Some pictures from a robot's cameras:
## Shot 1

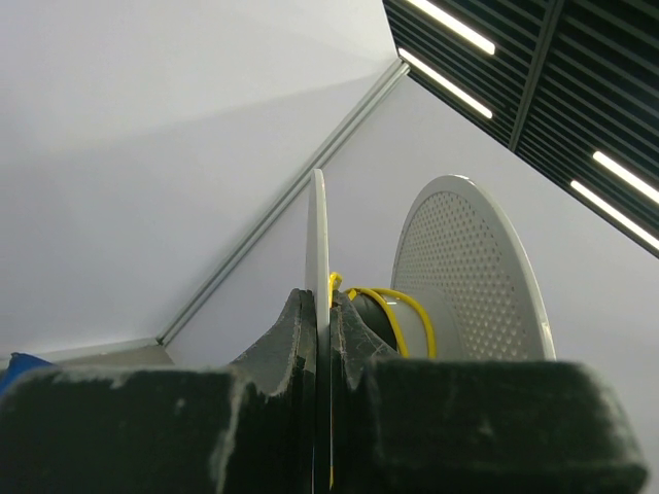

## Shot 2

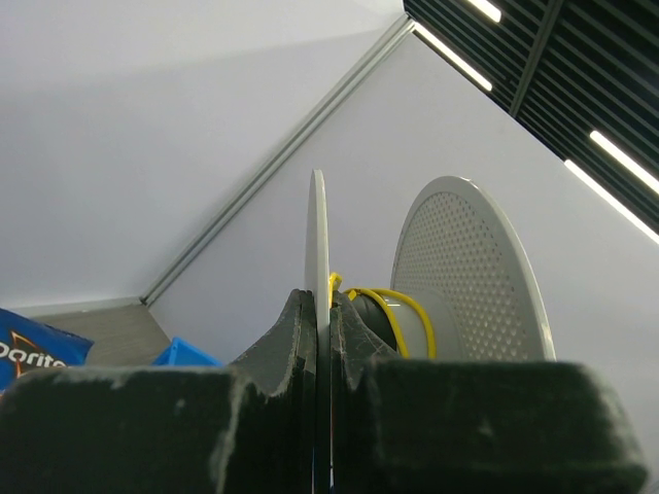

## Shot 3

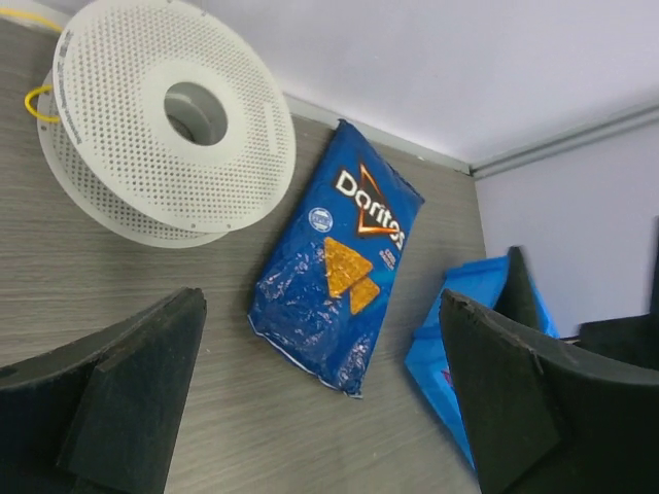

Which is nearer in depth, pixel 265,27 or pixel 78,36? Pixel 78,36.
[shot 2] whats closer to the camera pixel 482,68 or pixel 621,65 Pixel 621,65.
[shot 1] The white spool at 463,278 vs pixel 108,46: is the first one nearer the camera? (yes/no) Yes.
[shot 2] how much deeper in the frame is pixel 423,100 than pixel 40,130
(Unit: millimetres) 380 mm.
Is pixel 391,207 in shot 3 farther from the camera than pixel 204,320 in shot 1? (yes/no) No.
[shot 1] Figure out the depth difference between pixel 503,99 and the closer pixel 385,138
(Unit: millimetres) 2185 mm.
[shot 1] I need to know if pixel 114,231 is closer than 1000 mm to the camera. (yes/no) Yes.
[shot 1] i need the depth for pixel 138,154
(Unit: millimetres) 626 mm.
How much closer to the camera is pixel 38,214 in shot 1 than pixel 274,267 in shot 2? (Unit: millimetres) 413 mm.
